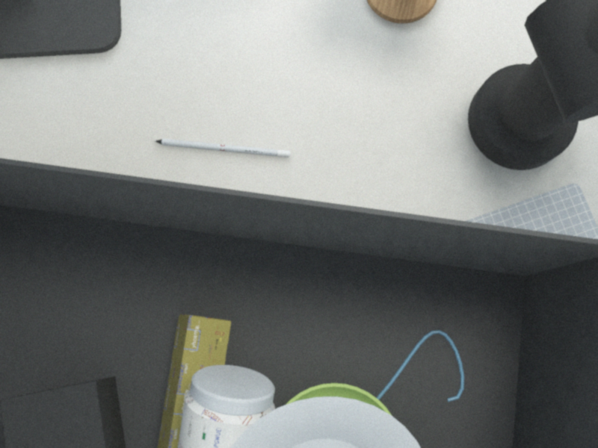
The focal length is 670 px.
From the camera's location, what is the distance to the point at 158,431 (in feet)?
2.235

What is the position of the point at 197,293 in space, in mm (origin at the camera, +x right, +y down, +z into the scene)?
(-106, 73, 706)

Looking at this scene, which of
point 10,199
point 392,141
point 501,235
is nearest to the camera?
point 501,235

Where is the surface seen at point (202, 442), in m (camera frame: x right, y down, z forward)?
(-0.080, 0.182, 0.560)

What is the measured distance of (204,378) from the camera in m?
0.585

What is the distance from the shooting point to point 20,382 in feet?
2.248

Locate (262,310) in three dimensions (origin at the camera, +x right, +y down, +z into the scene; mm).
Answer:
(-38, 91, 705)

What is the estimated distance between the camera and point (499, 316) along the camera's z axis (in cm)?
71.1

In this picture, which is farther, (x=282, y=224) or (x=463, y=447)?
(x=463, y=447)

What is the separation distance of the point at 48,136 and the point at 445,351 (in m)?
0.485

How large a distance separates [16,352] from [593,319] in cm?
55.1

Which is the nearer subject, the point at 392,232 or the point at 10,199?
the point at 392,232

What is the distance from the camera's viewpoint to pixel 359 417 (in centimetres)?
56.9

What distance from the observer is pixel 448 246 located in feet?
1.966

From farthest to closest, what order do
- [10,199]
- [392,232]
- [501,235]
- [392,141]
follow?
[392,141]
[10,199]
[392,232]
[501,235]

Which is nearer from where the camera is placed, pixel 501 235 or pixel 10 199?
pixel 501 235

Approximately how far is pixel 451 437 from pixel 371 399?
0.101 m

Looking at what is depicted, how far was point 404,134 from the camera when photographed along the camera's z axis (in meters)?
0.747

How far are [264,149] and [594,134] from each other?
370 millimetres

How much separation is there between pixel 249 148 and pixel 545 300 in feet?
1.122

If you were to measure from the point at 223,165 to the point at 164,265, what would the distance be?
0.412 ft

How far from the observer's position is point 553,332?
2.050 ft

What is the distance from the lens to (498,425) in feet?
2.270
